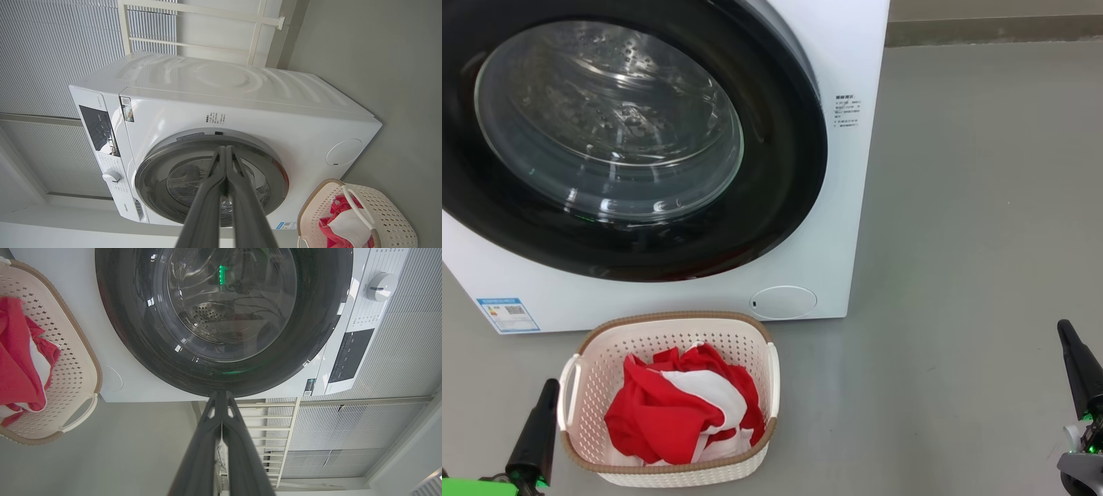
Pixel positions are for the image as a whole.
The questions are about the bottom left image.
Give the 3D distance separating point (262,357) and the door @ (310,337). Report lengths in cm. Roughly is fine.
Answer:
11 cm
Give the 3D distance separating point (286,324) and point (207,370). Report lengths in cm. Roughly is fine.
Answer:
20 cm
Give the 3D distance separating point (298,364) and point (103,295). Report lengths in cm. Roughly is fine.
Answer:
41 cm
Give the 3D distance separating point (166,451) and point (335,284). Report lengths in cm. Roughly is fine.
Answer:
109 cm
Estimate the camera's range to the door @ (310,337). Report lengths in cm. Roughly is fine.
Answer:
34 cm
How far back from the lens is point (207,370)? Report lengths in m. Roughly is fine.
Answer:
0.41 m
